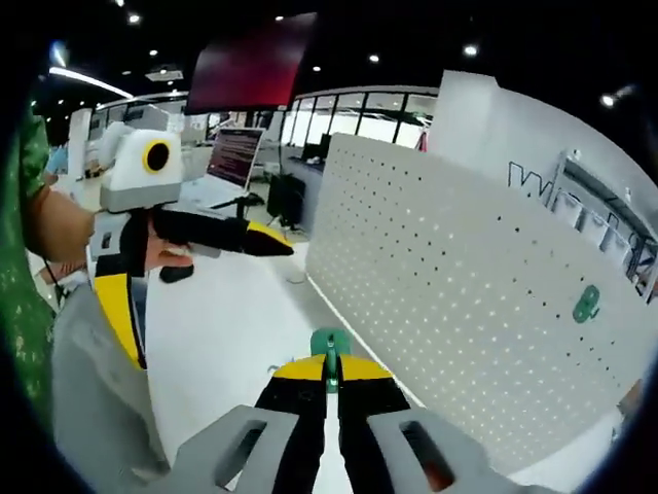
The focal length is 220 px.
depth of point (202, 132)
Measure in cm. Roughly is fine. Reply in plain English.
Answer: Looks like 392 centimeters.
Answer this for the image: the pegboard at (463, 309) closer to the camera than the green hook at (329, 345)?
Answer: no
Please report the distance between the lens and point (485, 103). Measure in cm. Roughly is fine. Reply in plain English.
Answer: Around 152 centimeters.
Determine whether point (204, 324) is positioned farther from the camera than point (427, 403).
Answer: yes
